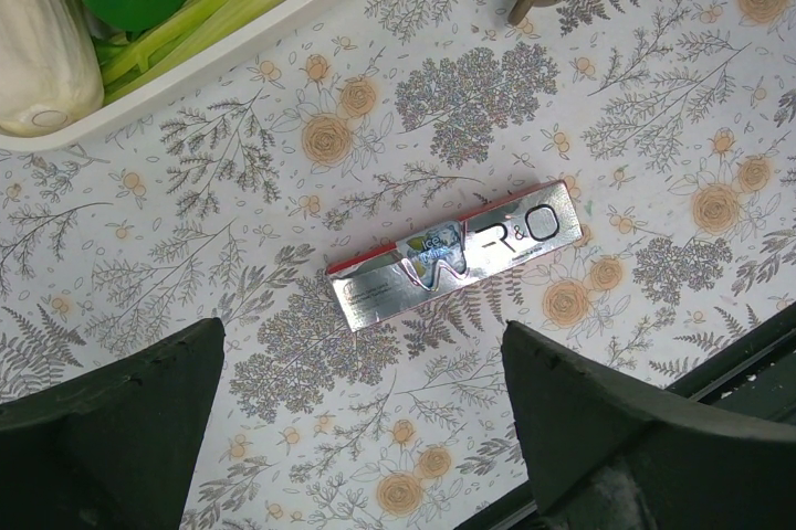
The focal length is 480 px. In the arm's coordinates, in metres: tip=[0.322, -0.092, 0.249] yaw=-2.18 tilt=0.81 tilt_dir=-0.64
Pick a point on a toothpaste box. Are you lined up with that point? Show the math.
Toothpaste box: at (524, 225)
Going straight down, the gripper lands at: (352, 279)
Offset right in the image ≈ 0.124 m
Offset up in the image ≈ 0.039 m
Image right, in the arm's axes = (cos(yaw), sin(yaw)) = (cos(-2.18), sin(-2.18)) = (-0.572, -0.820)
Image up, in the arm's axes = (-sin(yaw), cos(yaw)) = (0.820, -0.572)
Move = offset right × image right + offset up × image up = 0.124 × (-0.572, -0.820) + 0.039 × (0.820, -0.572) = (-0.039, -0.124) m
Goal = tip + move = (0.322, -0.092) + (-0.039, -0.124) = (0.283, -0.216) m
Distance to move = √((-0.039)² + (-0.124)²) = 0.130 m
Lined up (within 0.02 m)? 0.130 ≥ 0.02, so no
